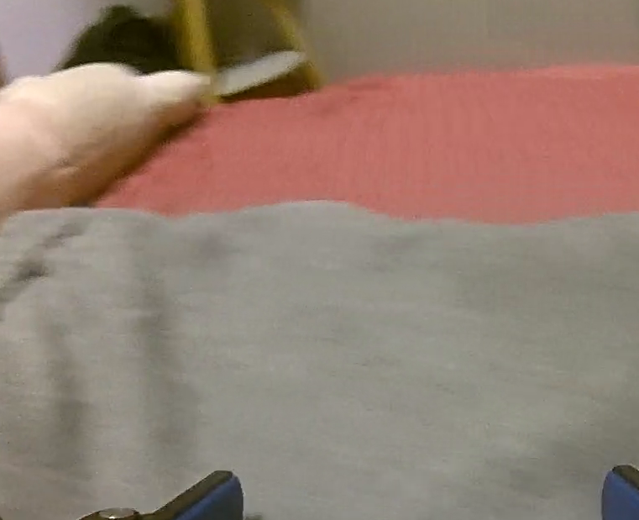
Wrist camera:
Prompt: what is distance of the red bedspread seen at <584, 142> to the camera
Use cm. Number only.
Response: 34.4

